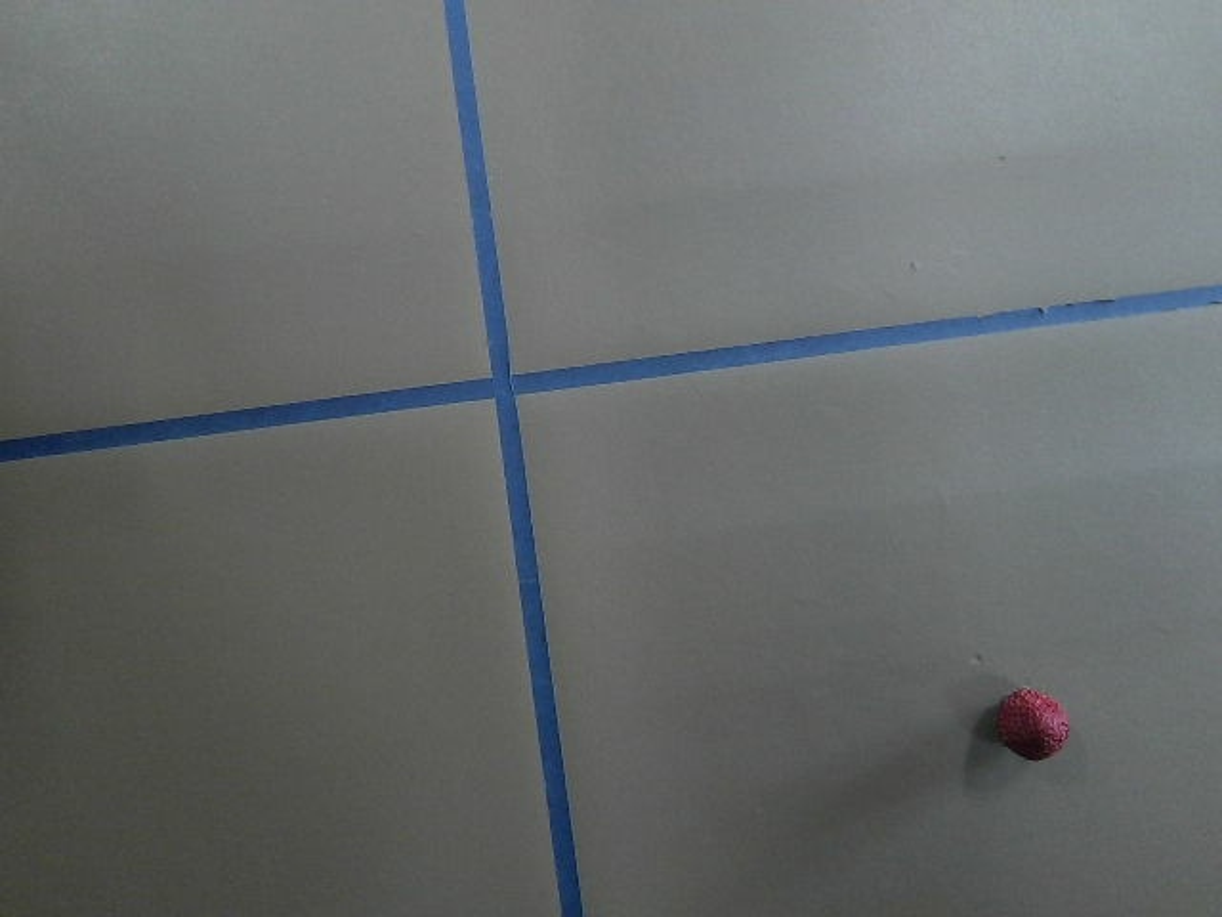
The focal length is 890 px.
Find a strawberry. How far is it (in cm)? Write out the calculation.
Pixel: (1032, 723)
Endpoints: (1017, 753), (1047, 695)
Span in pixels = √((1047 − 1017)² + (753 − 695)²) = 65 px
Real span ≈ 2.9 cm
Distance from the camera = focal length × real span / span in pixels = 890 × 2.9 / 65 = 39.7 cm
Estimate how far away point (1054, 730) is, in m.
0.388
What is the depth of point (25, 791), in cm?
40.1
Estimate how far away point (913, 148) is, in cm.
43.7
